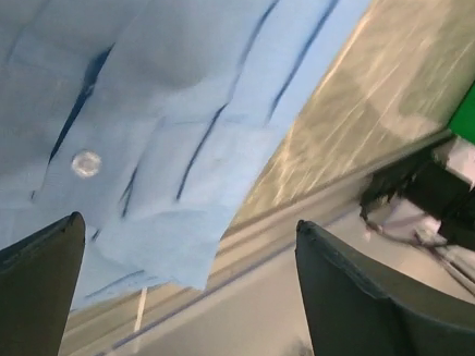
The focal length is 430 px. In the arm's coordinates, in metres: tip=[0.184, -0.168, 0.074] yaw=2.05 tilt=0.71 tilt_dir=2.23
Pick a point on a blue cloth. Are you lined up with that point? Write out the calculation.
Blue cloth: pixel (157, 45)
Going straight down, the gripper lands at: (106, 145)
Offset right in the picture ≈ 0.028 m
Offset up in the picture ≈ 0.038 m
Picture right, in the arm's axes = (cos(yaw), sin(yaw)) = (cos(2.05), sin(2.05)) = (-0.461, 0.887)
Picture up, in the arm's axes = (-sin(yaw), cos(yaw)) = (-0.887, -0.461)
Move = offset right × picture right + offset up × picture up = 0.028 × (-0.461, 0.887) + 0.038 × (-0.887, -0.461) = (-0.047, 0.007) m
Goal = tip + move = (0.184, -0.168) + (-0.047, 0.007) = (0.137, -0.161) m
Length of the move = √((-0.047)² + 0.007²) = 0.048 m
Lined up (within 0.02 m)? 0.048 ≥ 0.02, so no
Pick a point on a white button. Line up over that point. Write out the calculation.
White button: pixel (87, 162)
Going straight down, the gripper lands at: (106, 145)
Offset right in the picture ≈ -0.009 m
Offset up in the picture ≈ -0.006 m
Picture right, in the arm's axes = (cos(yaw), sin(yaw)) = (cos(2.05), sin(2.05)) = (-0.461, 0.887)
Picture up, in the arm's axes = (-sin(yaw), cos(yaw)) = (-0.887, -0.461)
Move = offset right × picture right + offset up × picture up = -0.009 × (-0.461, 0.887) + (-0.006) × (-0.887, -0.461) = (0.009, -0.005) m
Goal = tip + move = (0.184, -0.168) + (0.009, -0.005) = (0.193, -0.173) m
Length of the move = √(0.009² + (-0.005)²) = 0.010 m
Lined up before the move (within 0.02 m)? 0.010 < 0.02, so yes
